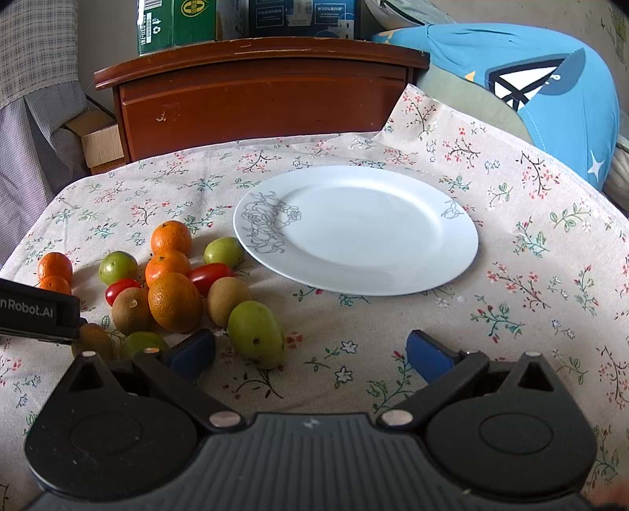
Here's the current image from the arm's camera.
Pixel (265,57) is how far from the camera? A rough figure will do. Roughly 12 in.
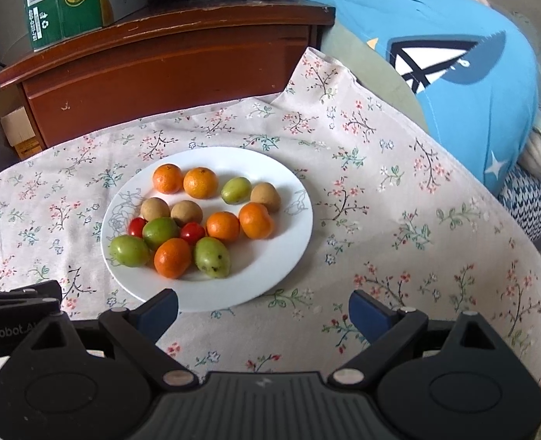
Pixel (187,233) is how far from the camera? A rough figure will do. Roughly 9 in.
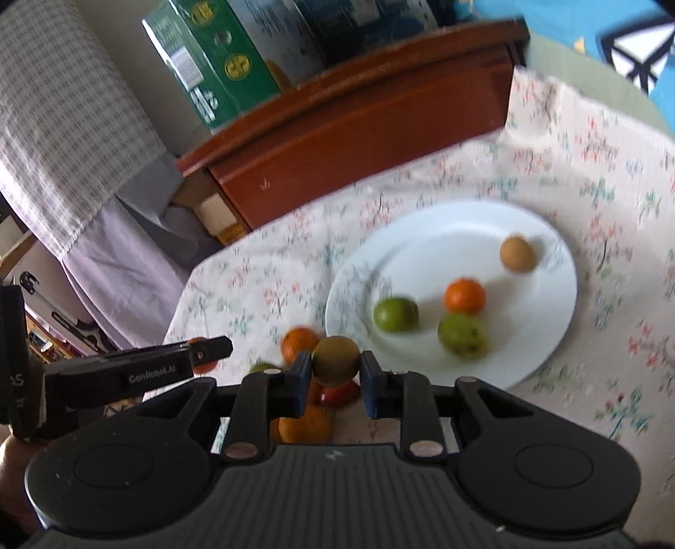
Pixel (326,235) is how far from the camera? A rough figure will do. Roughly 15 in.
